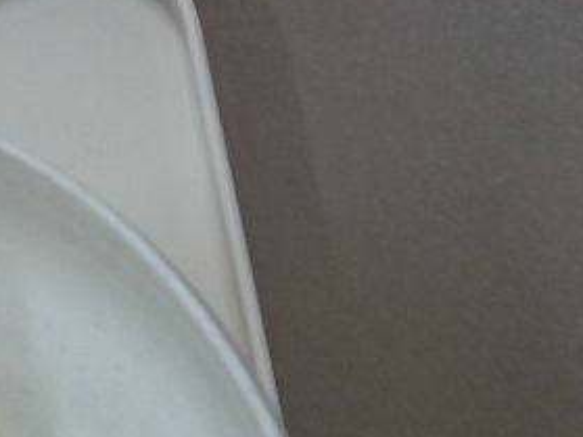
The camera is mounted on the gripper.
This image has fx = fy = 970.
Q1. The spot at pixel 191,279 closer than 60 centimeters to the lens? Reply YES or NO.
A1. YES

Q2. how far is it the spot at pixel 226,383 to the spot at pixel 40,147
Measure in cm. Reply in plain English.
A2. Going straight from the spot at pixel 226,383 to the spot at pixel 40,147 covers 9.2 centimeters.

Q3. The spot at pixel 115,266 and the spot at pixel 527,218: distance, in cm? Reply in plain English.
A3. Taking depth into account, the spot at pixel 115,266 and the spot at pixel 527,218 are 9.2 centimeters apart.

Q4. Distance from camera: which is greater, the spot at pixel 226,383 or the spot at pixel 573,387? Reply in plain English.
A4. Looking at the spot at pixel 226,383 and the spot at pixel 573,387, the one further back is the spot at pixel 573,387.

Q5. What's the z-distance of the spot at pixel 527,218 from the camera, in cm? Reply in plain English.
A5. The scene depth at the spot at pixel 527,218 is 21.8 centimeters.

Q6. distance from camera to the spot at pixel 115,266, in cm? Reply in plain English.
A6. In camera coordinates, the spot at pixel 115,266 has a depth of 19.2 centimeters.

